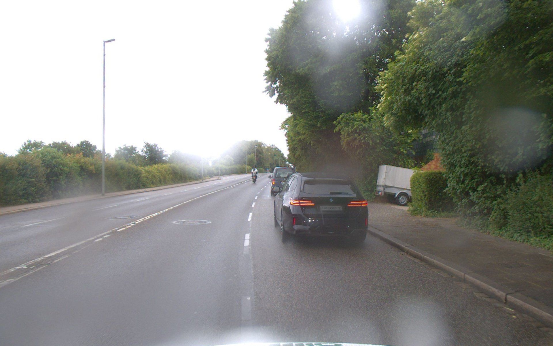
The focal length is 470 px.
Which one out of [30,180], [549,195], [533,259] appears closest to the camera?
[533,259]

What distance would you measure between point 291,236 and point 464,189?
509cm

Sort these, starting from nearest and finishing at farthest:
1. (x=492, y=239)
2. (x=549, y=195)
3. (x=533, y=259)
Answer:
(x=533, y=259)
(x=549, y=195)
(x=492, y=239)

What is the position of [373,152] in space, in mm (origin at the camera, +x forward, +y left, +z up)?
(22046, -4370, 785)

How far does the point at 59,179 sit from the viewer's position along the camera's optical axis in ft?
90.6

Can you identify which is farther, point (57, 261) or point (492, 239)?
point (492, 239)

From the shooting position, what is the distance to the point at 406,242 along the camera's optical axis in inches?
360

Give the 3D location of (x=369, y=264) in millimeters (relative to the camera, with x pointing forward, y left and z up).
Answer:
(8260, -1570, -1598)

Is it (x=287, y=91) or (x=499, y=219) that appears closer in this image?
(x=499, y=219)

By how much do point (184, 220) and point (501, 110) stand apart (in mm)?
9375

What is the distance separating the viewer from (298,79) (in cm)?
3006

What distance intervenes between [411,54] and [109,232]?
29.0 ft

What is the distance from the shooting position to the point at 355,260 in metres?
9.06

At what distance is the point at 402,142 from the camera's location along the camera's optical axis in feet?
78.8

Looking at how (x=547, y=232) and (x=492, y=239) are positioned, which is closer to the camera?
(x=547, y=232)

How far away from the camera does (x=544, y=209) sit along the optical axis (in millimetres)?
8461

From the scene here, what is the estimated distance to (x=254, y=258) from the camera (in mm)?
8541

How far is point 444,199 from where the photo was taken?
1469 centimetres

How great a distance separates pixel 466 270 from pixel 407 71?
651 centimetres

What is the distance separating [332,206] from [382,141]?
575 inches

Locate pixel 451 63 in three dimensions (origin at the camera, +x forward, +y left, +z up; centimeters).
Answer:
(1040, -381, 227)

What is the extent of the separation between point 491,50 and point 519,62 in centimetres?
57

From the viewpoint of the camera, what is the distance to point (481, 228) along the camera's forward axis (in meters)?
10.8
